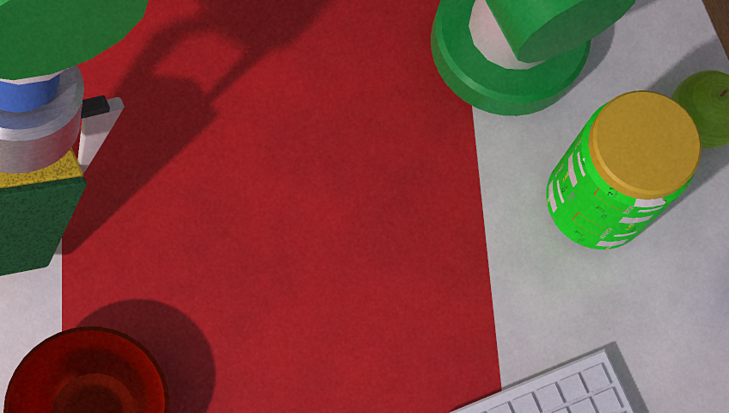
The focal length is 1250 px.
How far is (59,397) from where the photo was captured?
34.67 inches

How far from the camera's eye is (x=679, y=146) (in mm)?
843

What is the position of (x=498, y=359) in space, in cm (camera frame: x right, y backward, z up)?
(9.9, -92.2, -11.2)

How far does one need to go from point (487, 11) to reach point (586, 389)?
0.928 ft

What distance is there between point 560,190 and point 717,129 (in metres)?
0.134

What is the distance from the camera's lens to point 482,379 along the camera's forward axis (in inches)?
36.08

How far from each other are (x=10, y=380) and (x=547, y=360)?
0.382 metres

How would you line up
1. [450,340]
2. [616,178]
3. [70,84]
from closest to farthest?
[70,84], [616,178], [450,340]

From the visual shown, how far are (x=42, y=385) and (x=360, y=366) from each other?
225 mm

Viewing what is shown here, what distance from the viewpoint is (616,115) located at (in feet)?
2.776

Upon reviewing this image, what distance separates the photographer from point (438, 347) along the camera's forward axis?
921 mm

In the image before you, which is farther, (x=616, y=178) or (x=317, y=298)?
(x=317, y=298)

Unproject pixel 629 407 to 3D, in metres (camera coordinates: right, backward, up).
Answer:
(0.192, -0.906, -0.145)

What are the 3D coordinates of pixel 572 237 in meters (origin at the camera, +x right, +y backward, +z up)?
(0.157, -0.943, -0.023)

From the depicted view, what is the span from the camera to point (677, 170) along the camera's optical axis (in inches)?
32.99

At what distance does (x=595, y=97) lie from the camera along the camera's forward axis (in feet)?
3.263

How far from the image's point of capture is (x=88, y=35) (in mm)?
626

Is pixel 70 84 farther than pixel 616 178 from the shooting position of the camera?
No

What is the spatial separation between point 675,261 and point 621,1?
0.218 m

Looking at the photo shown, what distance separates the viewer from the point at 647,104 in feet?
2.792

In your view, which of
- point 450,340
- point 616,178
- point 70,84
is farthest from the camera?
point 450,340

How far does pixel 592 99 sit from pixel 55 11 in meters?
0.520
